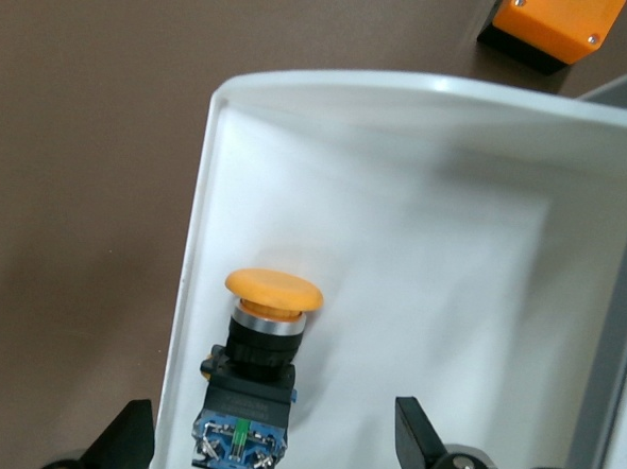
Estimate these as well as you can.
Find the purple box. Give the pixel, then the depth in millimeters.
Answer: This image doesn't seem to have a purple box in it.
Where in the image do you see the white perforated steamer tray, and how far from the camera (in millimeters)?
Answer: I don't see any white perforated steamer tray in this image.
